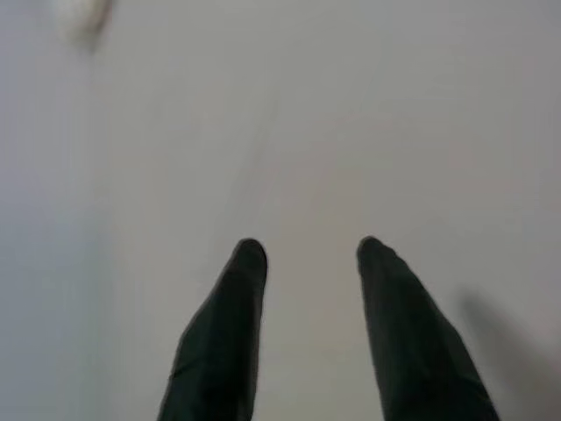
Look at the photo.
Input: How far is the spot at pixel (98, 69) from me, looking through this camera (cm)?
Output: About 86.2 cm from the camera.
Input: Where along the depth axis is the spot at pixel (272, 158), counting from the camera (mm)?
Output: 308 mm or so.
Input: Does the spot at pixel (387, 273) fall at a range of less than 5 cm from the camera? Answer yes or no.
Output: No
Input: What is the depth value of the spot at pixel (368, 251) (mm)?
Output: Somewhere near 95 mm.
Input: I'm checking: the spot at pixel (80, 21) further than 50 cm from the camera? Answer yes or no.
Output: Yes
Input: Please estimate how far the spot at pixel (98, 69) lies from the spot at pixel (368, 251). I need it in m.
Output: Approximately 0.968 m.
